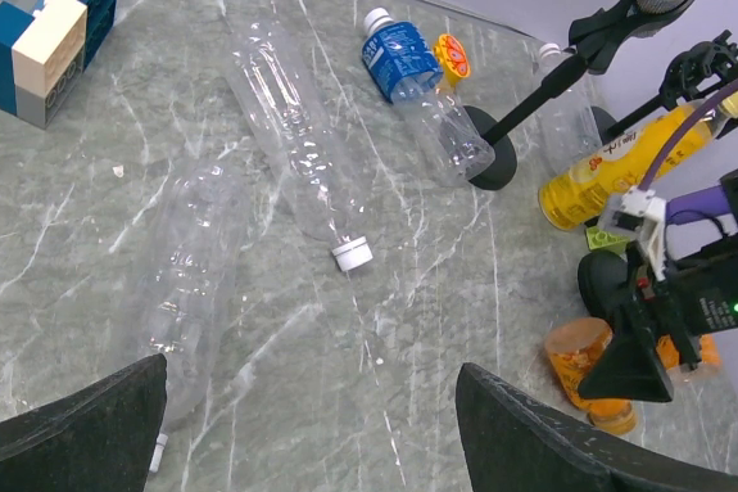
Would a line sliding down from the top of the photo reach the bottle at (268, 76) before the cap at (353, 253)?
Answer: Yes
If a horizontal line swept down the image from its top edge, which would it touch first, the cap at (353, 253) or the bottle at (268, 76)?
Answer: The bottle
